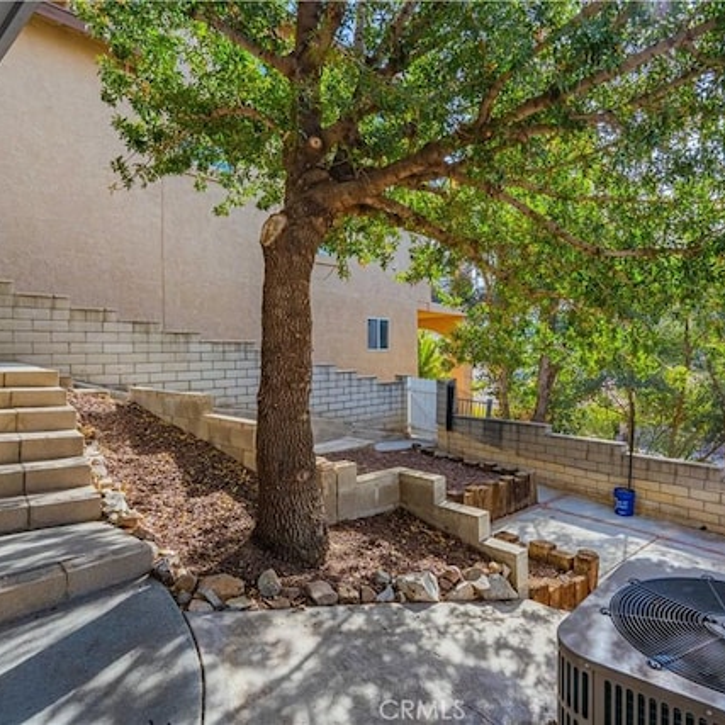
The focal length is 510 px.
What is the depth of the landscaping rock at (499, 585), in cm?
388.3
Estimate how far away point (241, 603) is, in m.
3.117
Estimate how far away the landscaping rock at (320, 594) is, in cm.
335.2
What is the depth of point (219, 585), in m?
3.210
